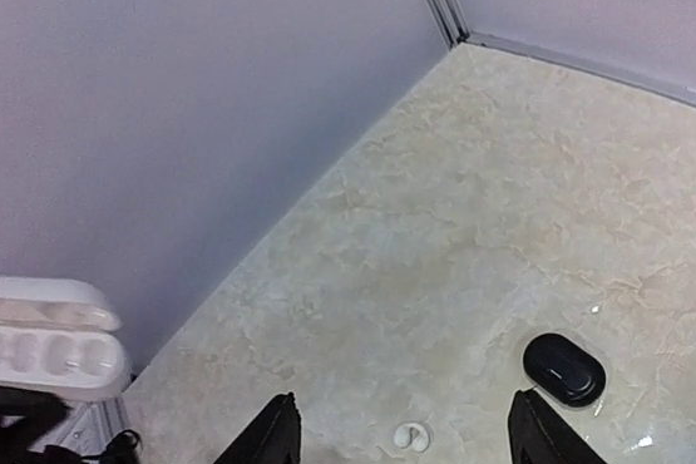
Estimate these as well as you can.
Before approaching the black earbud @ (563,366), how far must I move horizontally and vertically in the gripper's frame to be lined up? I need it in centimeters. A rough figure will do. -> Right 11 cm; down 13 cm.
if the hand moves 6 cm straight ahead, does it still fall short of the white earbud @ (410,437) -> Yes.
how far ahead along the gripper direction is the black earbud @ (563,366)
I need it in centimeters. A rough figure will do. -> 13 cm.
